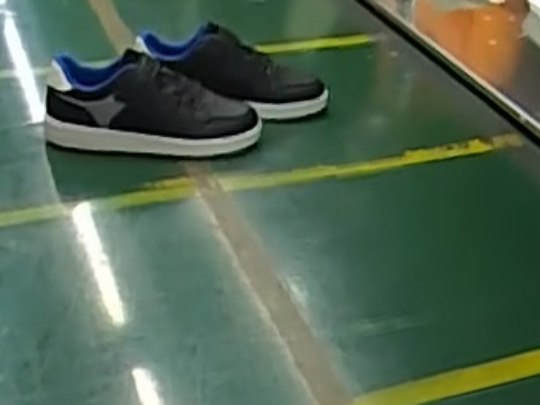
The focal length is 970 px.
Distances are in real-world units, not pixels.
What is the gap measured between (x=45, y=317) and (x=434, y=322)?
326mm

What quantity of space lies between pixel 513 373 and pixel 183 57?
53.9 centimetres

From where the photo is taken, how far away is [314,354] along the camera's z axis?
0.778 metres

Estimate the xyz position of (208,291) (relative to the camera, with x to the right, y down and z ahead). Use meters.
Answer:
(-0.053, 0.079, 0.859)

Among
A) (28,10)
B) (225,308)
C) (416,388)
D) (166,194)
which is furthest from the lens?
(28,10)

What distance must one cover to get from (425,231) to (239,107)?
0.333m

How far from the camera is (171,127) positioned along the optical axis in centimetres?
108.4

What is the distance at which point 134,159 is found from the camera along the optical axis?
3.567 feet

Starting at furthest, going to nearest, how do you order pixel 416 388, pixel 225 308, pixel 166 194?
pixel 166 194, pixel 225 308, pixel 416 388

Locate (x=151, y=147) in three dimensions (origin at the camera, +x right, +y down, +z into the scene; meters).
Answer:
(-0.129, -0.061, 1.081)

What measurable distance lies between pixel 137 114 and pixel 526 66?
2.530 feet

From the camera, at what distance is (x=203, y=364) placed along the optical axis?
2.563 ft

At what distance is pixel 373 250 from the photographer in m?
0.897

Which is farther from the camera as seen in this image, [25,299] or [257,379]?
[25,299]

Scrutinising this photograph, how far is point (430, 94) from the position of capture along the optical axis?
1280 millimetres

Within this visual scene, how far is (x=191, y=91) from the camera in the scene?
106.2 cm

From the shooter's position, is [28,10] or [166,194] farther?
[28,10]

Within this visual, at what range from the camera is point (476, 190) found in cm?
98.3

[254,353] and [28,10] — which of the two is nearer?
[254,353]

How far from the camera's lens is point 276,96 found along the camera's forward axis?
3.761 ft

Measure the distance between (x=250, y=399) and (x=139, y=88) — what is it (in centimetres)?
43.1

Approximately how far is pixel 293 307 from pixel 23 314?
0.739 feet

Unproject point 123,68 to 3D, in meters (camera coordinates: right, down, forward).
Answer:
(-0.153, -0.141, 1.040)
